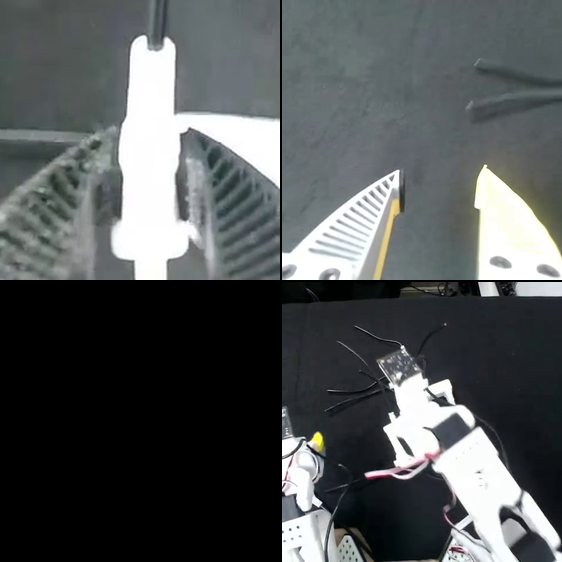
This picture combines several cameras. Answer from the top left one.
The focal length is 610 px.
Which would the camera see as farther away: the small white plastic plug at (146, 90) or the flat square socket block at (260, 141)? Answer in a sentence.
The flat square socket block is the more distant one.
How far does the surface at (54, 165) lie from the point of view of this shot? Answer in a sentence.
I'd say 11.8 cm.
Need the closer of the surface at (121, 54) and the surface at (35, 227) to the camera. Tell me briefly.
Looks like the surface at (35, 227).
